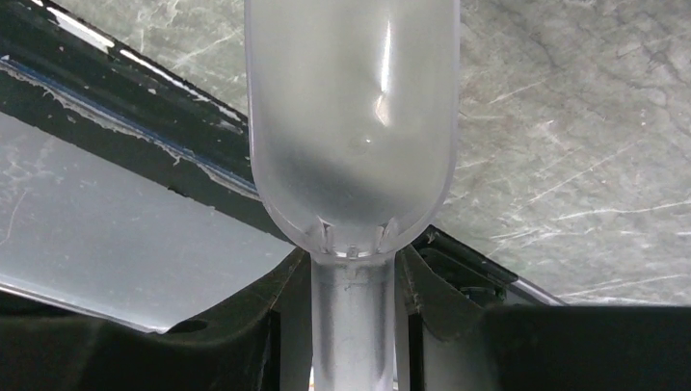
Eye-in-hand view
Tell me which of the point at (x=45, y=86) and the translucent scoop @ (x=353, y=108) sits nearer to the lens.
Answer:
the translucent scoop @ (x=353, y=108)
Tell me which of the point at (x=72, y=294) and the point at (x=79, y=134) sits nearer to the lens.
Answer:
the point at (x=79, y=134)
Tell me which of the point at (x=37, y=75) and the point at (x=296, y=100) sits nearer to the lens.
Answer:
the point at (x=296, y=100)
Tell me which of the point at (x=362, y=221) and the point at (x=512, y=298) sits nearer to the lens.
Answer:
the point at (x=362, y=221)
